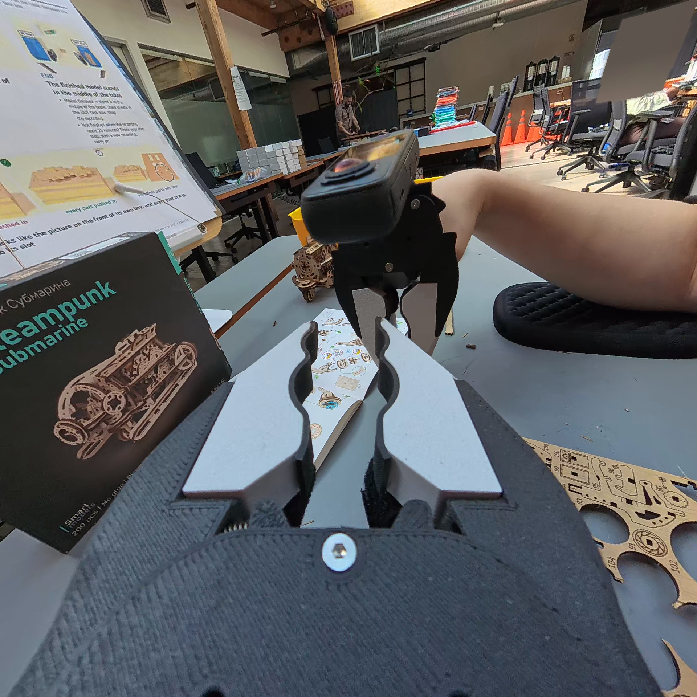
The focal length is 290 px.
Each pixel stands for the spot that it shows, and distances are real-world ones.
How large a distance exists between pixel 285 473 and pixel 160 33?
21.832 feet

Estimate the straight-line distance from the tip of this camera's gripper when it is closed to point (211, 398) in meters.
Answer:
0.082

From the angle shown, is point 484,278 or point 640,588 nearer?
point 640,588

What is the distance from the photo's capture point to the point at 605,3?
16.225 feet

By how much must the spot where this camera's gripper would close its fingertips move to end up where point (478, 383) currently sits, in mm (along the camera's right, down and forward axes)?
(126, 48, 129)

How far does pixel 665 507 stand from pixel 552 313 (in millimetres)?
201

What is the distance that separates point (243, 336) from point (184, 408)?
153 millimetres

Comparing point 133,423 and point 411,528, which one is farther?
point 133,423

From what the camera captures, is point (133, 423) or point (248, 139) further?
point (248, 139)

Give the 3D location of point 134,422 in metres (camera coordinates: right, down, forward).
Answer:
(-0.181, 0.063, 0.247)

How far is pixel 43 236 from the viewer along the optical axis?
0.875ft

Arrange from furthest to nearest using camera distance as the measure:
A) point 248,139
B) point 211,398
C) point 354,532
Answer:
point 248,139, point 211,398, point 354,532

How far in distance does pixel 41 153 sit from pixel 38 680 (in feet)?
1.373

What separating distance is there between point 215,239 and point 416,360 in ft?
15.308

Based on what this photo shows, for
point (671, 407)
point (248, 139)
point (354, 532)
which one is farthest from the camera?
point (248, 139)

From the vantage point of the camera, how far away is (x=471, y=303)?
0.398 metres

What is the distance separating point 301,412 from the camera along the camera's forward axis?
3.30 inches

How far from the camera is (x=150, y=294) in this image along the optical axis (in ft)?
0.810

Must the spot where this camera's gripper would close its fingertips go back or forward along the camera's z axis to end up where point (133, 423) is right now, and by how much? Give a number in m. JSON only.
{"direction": "forward", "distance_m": 0.092}

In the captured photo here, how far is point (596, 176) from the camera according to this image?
3655 mm

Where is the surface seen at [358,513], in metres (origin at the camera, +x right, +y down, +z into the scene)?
(0.007, 0.115, 0.203)

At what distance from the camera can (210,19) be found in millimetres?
3302

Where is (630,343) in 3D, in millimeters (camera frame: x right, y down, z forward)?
(262, -5, 272)

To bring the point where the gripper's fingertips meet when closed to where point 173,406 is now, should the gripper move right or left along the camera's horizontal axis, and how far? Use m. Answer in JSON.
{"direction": "left", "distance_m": 0.166}

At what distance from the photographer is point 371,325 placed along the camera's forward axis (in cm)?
23.2

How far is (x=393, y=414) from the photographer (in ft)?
0.269

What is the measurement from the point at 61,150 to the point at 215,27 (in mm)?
4790
